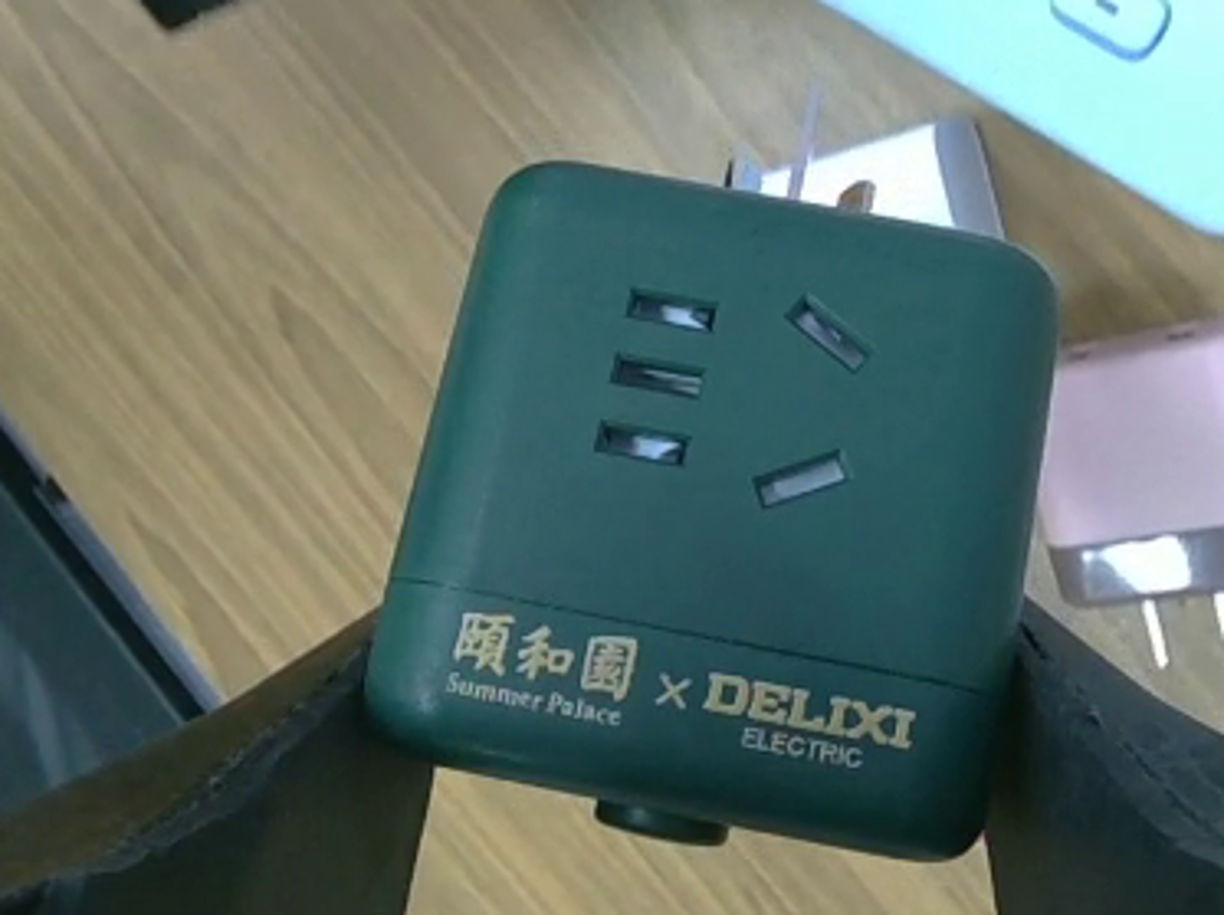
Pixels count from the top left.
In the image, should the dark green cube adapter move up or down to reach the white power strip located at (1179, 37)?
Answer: up
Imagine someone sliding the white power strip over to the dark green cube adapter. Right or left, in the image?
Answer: left
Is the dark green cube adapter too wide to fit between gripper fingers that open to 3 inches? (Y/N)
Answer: N
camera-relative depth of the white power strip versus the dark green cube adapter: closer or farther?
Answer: farther
